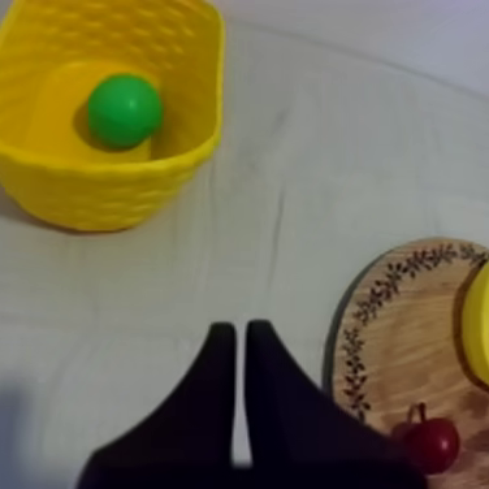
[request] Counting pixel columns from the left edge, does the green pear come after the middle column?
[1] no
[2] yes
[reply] [1] no
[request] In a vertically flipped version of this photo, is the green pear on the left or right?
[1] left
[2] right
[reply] [1] left
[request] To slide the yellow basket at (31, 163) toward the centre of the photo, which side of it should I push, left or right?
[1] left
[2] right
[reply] [1] left
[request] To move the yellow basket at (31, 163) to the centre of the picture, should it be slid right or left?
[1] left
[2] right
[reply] [2] right
